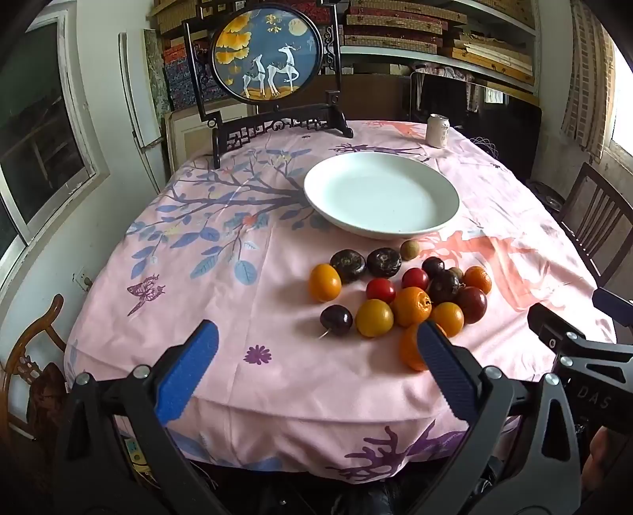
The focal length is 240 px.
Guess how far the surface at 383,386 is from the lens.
17.8 centimeters.
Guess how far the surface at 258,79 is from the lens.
50.5 centimeters.
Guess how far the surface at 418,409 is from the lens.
15.5 centimeters.
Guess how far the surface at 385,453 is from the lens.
13.9 centimeters.
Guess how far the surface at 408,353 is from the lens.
18.6 centimeters.
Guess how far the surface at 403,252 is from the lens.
29.1 centimeters.
